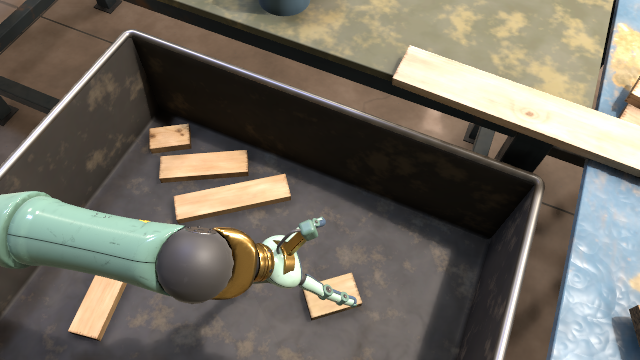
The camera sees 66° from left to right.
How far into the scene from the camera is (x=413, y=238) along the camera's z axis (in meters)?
0.811

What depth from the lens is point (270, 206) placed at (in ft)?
2.732

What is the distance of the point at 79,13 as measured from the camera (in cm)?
181.2

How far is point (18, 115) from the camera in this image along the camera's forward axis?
157.5cm

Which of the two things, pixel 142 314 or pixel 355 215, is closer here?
pixel 142 314

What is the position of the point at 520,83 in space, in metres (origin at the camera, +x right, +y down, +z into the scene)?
(0.263, -0.127, 0.648)

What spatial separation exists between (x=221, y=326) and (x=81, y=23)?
1.498 metres

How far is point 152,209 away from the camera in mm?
824

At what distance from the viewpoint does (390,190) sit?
82.2 centimetres

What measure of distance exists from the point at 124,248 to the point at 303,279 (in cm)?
17.6

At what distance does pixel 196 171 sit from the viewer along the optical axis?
84.4 cm

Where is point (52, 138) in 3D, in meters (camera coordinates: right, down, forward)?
(-0.376, -0.058, 0.693)

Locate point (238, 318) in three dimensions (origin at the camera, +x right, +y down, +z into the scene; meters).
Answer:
(-0.122, 0.207, 0.738)

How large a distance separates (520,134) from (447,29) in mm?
178

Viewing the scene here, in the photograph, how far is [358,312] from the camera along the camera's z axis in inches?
29.42

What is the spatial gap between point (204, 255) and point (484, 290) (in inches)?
17.94

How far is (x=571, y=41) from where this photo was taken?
690 mm

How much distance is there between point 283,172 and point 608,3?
568 millimetres

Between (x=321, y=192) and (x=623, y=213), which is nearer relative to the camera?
(x=623, y=213)

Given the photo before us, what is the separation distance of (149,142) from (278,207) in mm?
260

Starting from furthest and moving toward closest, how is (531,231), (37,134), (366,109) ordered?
(366,109) > (37,134) > (531,231)

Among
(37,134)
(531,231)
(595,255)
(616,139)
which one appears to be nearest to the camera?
(595,255)

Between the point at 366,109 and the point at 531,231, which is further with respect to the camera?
the point at 366,109
